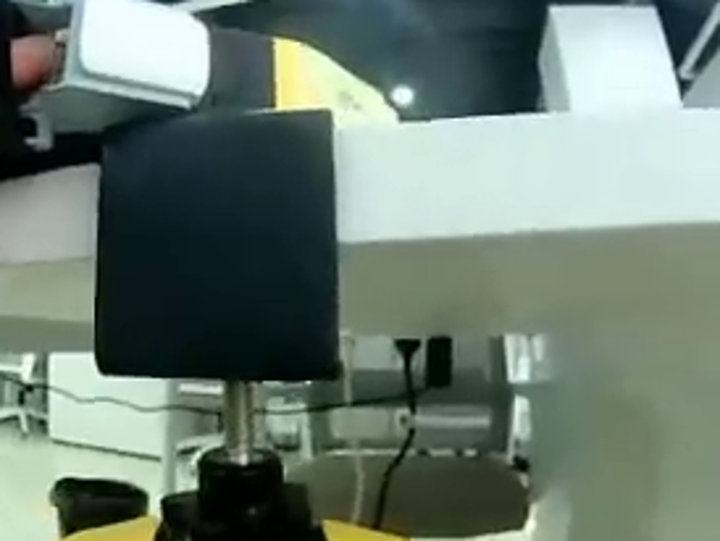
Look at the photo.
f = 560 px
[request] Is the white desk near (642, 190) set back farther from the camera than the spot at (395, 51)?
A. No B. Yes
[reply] A
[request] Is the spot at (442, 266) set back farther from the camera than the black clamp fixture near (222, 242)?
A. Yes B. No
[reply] A
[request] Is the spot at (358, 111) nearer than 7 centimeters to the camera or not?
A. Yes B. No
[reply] B
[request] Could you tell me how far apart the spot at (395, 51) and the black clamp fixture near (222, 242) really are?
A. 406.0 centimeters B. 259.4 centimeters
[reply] A
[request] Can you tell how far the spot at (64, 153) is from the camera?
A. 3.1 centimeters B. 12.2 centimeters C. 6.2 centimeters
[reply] B
